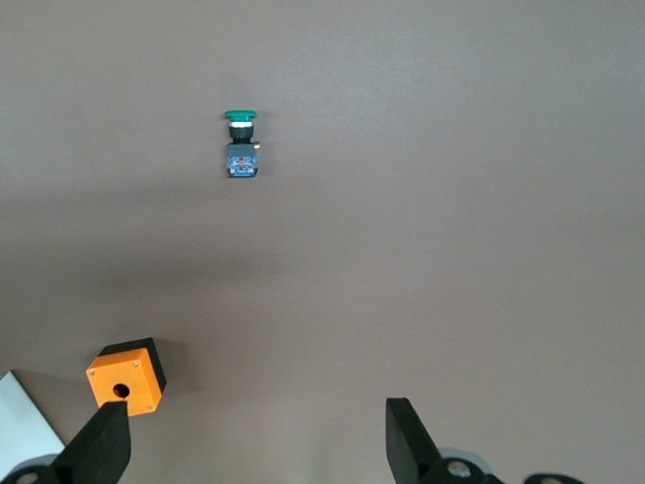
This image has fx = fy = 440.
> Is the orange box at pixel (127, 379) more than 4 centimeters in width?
yes
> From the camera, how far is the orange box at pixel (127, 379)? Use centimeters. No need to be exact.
about 56 centimeters
